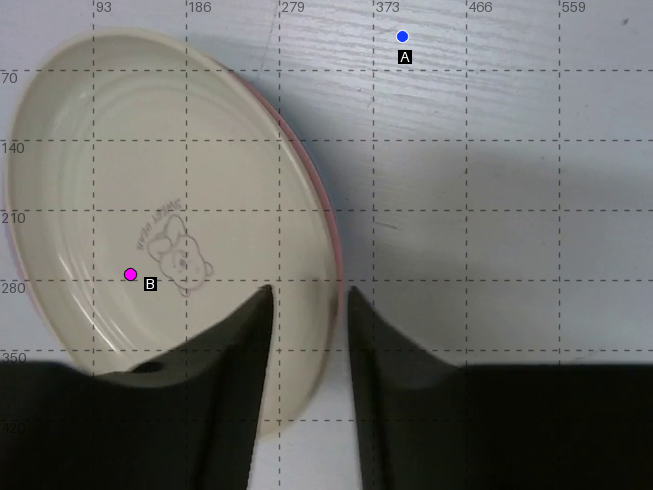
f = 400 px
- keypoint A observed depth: 17.2 cm
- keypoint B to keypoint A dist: 18.7 cm
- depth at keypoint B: 22.6 cm
